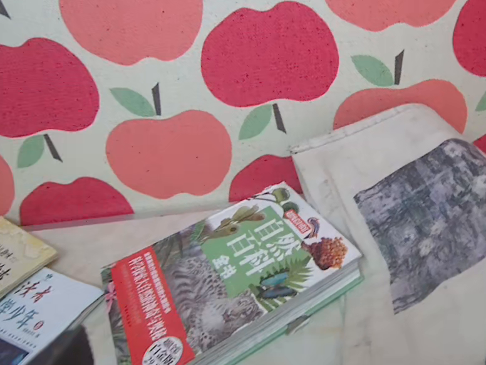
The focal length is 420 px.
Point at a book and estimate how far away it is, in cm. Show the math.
Location: (215, 289)
Edges: (115, 349), (325, 220)
Apparent size = √((325 − 115)² + (349 − 220)²) = 246 px
Physical size ≈ 25.4 cm
Distance = focal length × physical size ÷ apparent size = 420 × 25.4 ÷ 246 = 43.4 cm
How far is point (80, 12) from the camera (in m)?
0.54
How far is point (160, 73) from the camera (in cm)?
57.5
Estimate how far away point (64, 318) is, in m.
0.47
